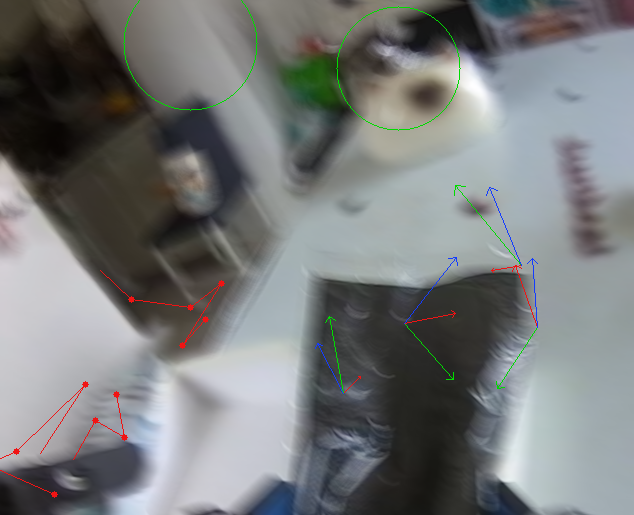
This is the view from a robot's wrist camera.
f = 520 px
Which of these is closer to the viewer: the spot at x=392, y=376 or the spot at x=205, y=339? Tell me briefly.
The spot at x=392, y=376 is closest.
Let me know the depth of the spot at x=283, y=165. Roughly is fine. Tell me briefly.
It's roughly 2.3m from the lens.
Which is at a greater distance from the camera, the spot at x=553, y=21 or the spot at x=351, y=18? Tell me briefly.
The spot at x=351, y=18 is further away.
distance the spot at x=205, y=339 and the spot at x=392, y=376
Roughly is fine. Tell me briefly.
About 2.0m apart.
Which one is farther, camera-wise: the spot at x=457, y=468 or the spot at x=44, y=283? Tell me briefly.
It would be the spot at x=44, y=283.
